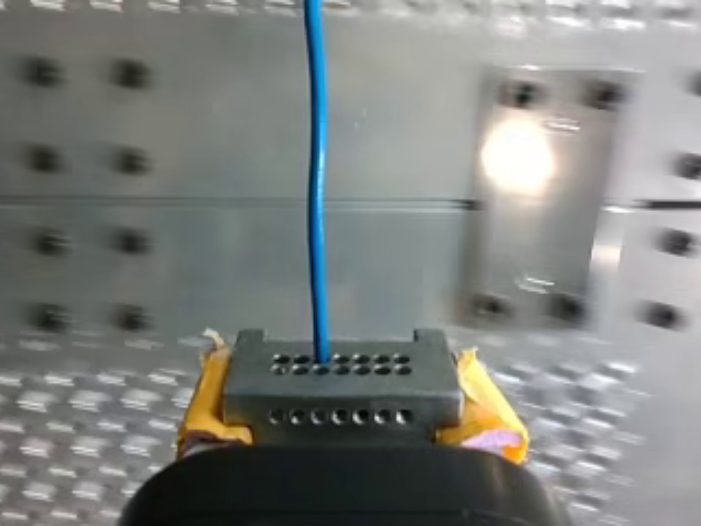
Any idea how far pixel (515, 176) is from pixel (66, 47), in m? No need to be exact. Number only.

0.17

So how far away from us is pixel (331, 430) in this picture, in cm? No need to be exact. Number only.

11

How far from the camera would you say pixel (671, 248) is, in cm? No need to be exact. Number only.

26

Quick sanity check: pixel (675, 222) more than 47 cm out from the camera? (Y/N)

N.

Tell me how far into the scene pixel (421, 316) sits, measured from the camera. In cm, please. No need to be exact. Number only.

26

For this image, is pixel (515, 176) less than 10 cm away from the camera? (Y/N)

N.

